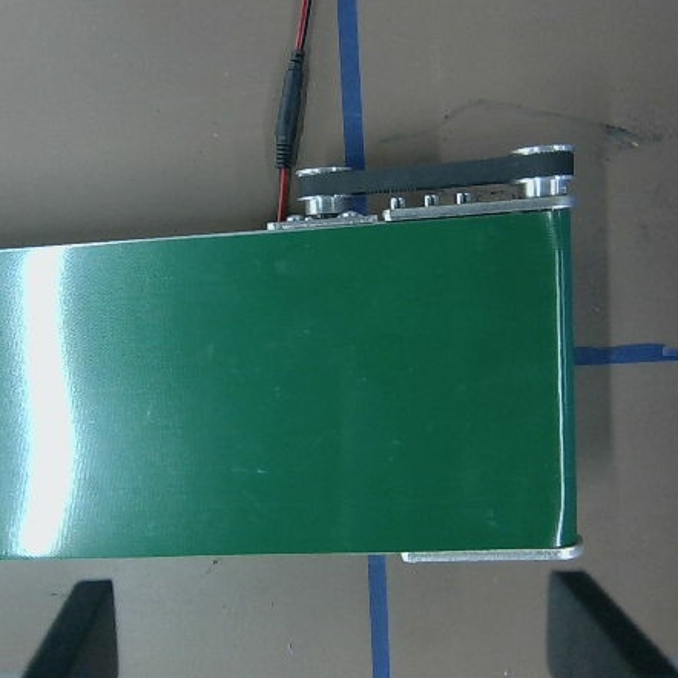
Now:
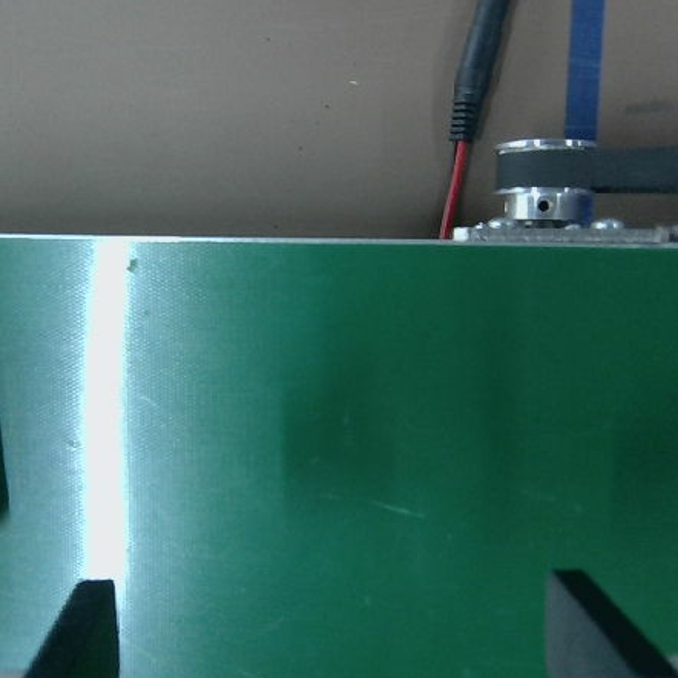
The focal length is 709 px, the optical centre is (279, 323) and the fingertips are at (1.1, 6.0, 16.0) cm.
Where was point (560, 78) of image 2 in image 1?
[339, 125]
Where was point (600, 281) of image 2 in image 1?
[347, 245]
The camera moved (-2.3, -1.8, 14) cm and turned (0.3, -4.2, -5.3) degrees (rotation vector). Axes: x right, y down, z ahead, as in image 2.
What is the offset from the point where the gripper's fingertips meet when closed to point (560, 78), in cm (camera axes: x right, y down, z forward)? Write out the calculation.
In image 1: (339, 125)
Lens distortion: small
Corrected for the turn = (339, 125) rotated by (-0.3, 4.2, 5.3) degrees = (410, 136)
Parallax in x = 410 - 560 = -150 px
Pixels from centre = 410 - 279 = 131 px
Depth = (focal length * move right - pixels from centre * move ahead) / parallax = (709 * (-2.3) - 131 * 14) / (-150) = (-1630.7 - 1834) / (-150) = -3464.7 / (-150) = 23.1 cm
Right of the camera = (x - centre x) * depth / focal length = (560 - 279) * 23.1 / 709 = 9.2 cm
Down from the camera = (y - centre y) * depth / focal length = (78 - 323) * 23.1 / 709 = -8.0 cm
From the fingertips = (right, down, depth) - fingertips = (9.2, -8.0, 23.1) - (1.1, 6.0, 16.0) = (8.1, -14.0, 7.1) cm
Between the fingers? no
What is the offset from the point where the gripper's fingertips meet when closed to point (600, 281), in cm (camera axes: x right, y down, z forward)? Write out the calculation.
In image 1: (347, 245)
Lens distortion: small
Corrected for the turn = (347, 245) rotated by (-0.3, 4.2, 5.3) degrees = (407, 257)
Parallax in x = 407 - 600 = -193 px
Pixels from centre = 407 - 279 = 128 px
Depth = (focal length * move right - pixels from centre * move ahead) / parallax = (709 * (-2.3) - 128 * 14) / (-193) = (-1630.7 - 1792) / (-193) = -3422.7 / (-193) = 17.7 cm
Right of the camera = (x - centre x) * depth / focal length = (600 - 279) * 17.7 / 709 = 8.0 cm
Down from the camera = (y - centre y) * depth / focal length = (281 - 323) * 17.7 / 709 = -1.0 cm
From the fingertips = (right, down, depth) - fingertips = (8.0, -1.0, 17.7) - (1.1, 6.0, 16.0) = (6.9, -7.0, 1.7) cm
Between the fingers? no
